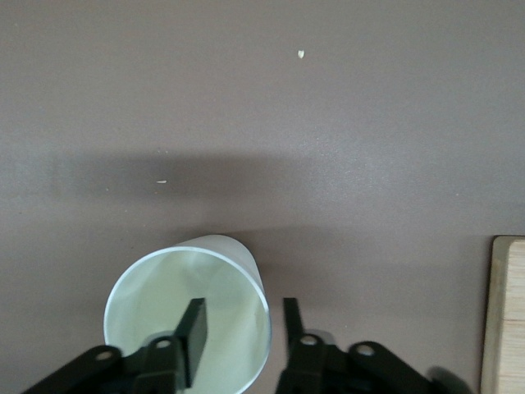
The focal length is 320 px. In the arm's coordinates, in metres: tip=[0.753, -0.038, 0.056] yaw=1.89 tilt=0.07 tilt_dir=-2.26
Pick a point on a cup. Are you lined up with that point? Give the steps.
Cup: pixel (155, 312)
Where the gripper would land: (250, 280)
Offset right in the picture: about -0.051 m
Offset up in the picture: about -0.004 m
Picture right, in the arm's axes = (cos(yaw), sin(yaw)) = (cos(1.89), sin(1.89)) = (-0.314, 0.949)
Picture up, in the arm's axes = (-sin(yaw), cos(yaw)) = (-0.949, -0.314)
Move = offset right * picture right + offset up * picture up = -0.051 * (-0.314, 0.949) + (-0.004) * (-0.949, -0.314) = (0.020, -0.047) m
Target = tip + move = (0.753, -0.038) + (0.020, -0.047) = (0.773, -0.085) m
Distance to move = sqrt(0.020^2 + (-0.047)^2) = 0.051 m
Lined up (within 0.02 m)? 0.051 >= 0.02, so no
